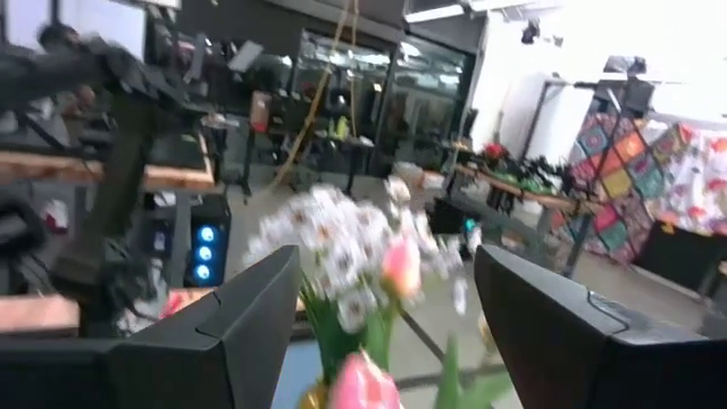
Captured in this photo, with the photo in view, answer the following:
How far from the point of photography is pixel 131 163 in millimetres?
484

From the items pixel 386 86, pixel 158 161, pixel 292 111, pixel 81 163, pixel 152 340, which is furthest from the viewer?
pixel 386 86

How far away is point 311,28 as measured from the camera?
14.191 feet

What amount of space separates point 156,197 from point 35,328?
2.145m

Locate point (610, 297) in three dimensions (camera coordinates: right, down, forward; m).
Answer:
(2.193, 0.847, 3.218)

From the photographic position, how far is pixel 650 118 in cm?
409.2

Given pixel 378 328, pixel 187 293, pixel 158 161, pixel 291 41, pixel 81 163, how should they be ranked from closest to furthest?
pixel 378 328
pixel 187 293
pixel 81 163
pixel 158 161
pixel 291 41

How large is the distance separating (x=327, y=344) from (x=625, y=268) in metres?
4.833

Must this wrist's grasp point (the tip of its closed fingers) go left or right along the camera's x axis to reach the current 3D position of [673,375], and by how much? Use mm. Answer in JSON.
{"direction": "right", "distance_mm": 31}

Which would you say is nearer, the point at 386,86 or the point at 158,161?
the point at 158,161

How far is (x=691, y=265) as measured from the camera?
12.183 ft

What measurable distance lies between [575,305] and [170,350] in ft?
0.226

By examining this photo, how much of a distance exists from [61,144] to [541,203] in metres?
2.928

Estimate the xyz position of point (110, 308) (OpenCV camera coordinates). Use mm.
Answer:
(-341, 147, 498)

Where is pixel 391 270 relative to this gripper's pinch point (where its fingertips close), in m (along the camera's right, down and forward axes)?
(0.014, 0.040, 0.198)

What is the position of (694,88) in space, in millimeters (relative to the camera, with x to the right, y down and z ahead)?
(3451, -1164, 3784)

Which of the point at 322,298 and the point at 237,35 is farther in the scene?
the point at 237,35

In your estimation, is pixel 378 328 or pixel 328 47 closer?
pixel 378 328

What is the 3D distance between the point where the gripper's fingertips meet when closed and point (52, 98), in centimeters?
42.9

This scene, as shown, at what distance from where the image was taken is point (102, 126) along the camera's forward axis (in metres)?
1.225

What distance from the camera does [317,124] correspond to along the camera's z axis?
13.231ft

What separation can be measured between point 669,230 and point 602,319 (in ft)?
16.448

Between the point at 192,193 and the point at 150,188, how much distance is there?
0.146 metres

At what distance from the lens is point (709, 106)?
371.3 cm

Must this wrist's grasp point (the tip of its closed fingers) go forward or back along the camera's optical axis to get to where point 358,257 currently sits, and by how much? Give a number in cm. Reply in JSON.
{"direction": "forward", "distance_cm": 20.6}

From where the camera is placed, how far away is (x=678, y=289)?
12.368ft

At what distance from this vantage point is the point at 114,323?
51.5 cm
